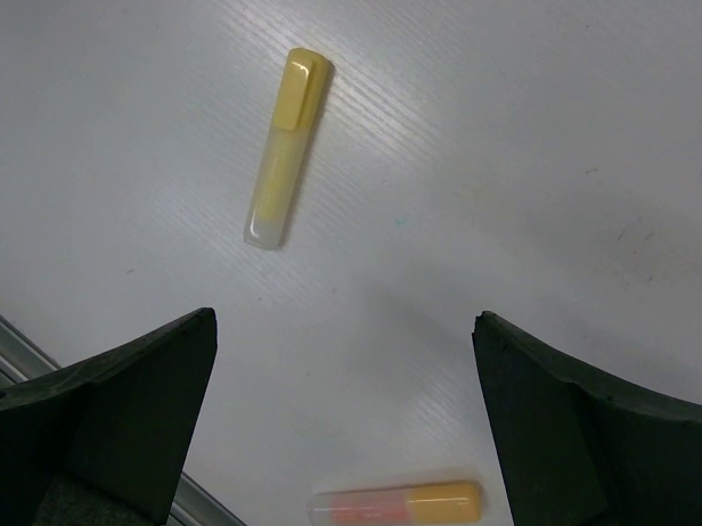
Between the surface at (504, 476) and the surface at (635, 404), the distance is 5.8 centimetres.
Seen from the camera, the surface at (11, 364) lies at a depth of 36.9 centimetres.
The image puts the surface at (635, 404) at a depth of 7.1 centimetres.
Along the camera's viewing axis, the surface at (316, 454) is 31.3 centimetres out.
